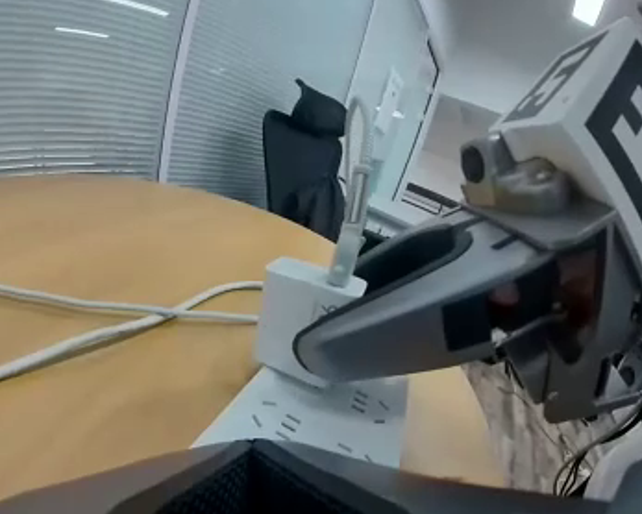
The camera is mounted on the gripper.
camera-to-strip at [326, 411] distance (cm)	13.6
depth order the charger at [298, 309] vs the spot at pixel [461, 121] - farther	spot at pixel [461, 121]
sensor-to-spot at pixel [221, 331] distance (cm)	19.4
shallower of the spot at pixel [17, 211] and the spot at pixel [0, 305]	spot at pixel [0, 305]
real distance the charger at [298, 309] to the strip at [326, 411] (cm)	5.8
